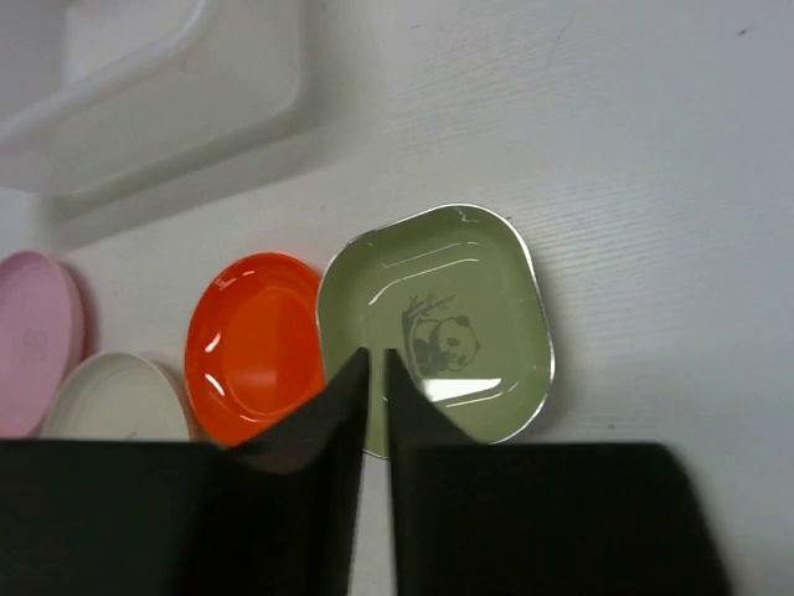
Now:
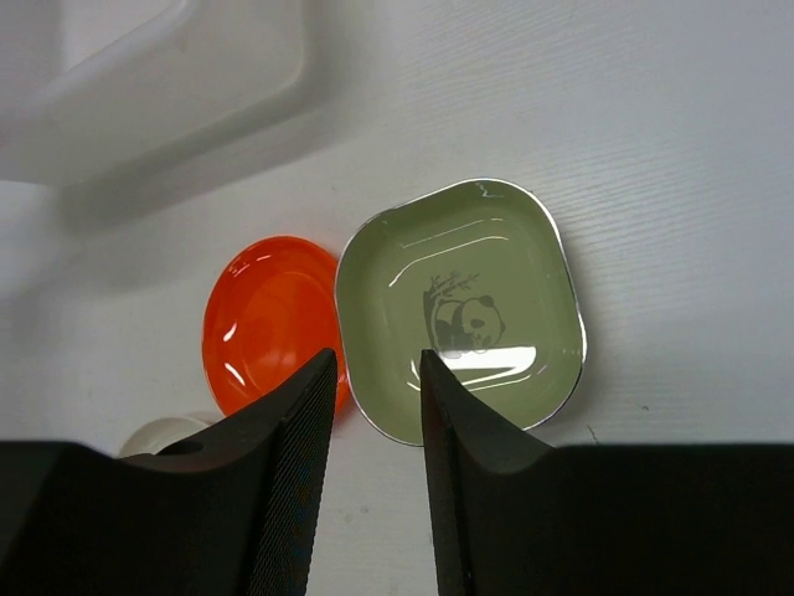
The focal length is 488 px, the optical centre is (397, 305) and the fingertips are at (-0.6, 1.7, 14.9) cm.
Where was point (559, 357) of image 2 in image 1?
[528, 376]
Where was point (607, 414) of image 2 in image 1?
[572, 431]
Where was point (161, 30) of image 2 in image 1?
[164, 52]
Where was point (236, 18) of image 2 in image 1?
[237, 44]
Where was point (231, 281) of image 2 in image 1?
[217, 294]
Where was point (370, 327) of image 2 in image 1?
[349, 343]
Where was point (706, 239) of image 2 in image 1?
[670, 267]
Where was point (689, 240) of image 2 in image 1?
[654, 268]
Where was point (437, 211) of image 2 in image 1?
[417, 233]
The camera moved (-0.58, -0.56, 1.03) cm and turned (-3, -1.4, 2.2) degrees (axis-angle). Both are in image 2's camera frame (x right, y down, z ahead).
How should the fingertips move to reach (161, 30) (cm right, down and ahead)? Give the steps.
Same point in image 1: (164, 52)
Lens distortion: small
Corrected for the turn = (164, 52) rotated by (3, 1.4, -2.2) degrees = (162, 31)
Shift in x = 162 − 161 = 1 px, too small to triangulate
Depth ≈ 27.7 cm
Right of the camera ≈ -13.6 cm
Down from the camera ≈ -15.9 cm
From the fingertips = (right, down, depth) − fingertips = (-13.6, -15.9, 27.7) − (-0.6, 1.7, 14.9) = (-13.0, -17.6, 12.8) cm
Would closing now pinch that exact spot? no
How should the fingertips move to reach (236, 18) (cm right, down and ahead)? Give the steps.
Same point in image 1: (237, 44)
Lens distortion: small
Corrected for the turn = (237, 44) rotated by (3, 1.4, -2.2) degrees = (235, 19)
Shift in x = 235 − 236 = -1 px, too small to triangulate
Depth ≈ 29.7 cm
Right of the camera ≈ -10.0 cm
Down from the camera ≈ -17.7 cm
From the fingertips = (right, down, depth) − fingertips = (-10.0, -17.7, 29.7) − (-0.6, 1.7, 14.9) = (-9.4, -19.4, 14.8) cm
Would closing now pinch that exact spot? no
